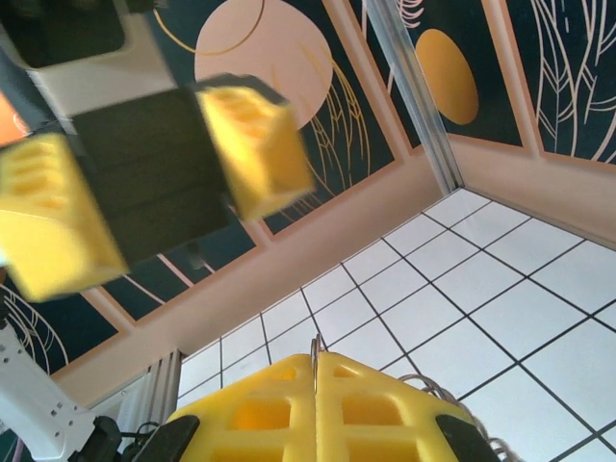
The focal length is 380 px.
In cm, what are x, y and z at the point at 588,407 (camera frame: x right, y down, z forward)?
(27.3, 16.8, 36.6)

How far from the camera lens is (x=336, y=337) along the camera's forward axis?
2.056 ft

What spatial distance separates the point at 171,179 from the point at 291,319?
0.590m

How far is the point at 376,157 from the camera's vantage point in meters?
0.805

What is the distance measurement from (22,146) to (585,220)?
0.644m

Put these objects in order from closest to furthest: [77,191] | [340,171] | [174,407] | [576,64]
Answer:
[77,191]
[576,64]
[174,407]
[340,171]

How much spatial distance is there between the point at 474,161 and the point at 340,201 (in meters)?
0.278

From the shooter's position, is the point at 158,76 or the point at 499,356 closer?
the point at 158,76

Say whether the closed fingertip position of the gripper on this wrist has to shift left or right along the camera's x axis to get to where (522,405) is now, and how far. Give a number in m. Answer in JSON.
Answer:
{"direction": "right", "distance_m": 0.224}

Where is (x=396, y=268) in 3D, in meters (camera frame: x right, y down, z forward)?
(0.161, 0.060, 0.695)

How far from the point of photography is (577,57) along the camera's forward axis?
417 millimetres

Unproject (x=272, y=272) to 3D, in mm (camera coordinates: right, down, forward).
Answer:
(-77, 83, 839)

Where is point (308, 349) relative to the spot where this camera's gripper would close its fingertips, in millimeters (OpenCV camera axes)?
(-1, 158, 544)

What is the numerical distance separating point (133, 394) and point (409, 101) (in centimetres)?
83.4

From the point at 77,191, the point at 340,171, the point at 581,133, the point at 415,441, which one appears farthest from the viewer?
the point at 340,171

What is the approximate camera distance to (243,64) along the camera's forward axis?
689 mm

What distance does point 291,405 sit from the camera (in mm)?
68

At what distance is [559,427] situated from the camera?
364 mm

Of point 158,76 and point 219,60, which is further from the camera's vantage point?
point 219,60

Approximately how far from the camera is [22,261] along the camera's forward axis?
10.4 centimetres

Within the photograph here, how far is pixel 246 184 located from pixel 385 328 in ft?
1.640

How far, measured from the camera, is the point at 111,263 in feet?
0.339

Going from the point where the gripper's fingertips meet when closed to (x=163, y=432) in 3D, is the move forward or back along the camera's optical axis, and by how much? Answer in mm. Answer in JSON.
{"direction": "back", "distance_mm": 33}

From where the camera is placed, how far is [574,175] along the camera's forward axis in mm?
520

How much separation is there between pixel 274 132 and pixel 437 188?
31.42 inches

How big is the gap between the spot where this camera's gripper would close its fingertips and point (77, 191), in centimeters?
8.3

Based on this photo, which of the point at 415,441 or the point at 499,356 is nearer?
the point at 415,441
